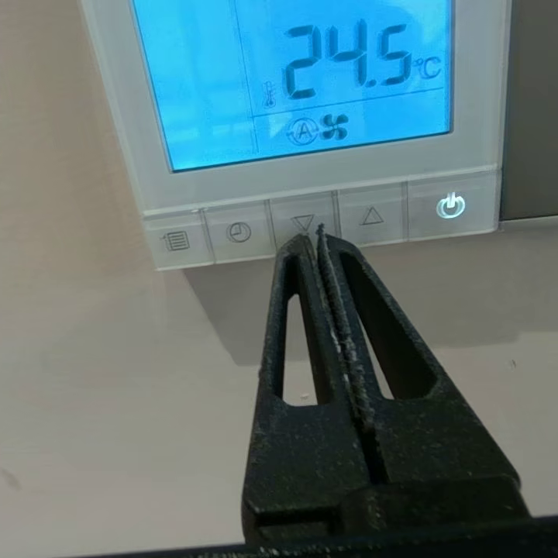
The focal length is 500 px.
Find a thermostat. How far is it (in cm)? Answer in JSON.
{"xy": [307, 109], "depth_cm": 10.7}
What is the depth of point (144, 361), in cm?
16.1
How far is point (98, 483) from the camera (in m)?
0.19
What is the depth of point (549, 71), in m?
0.10
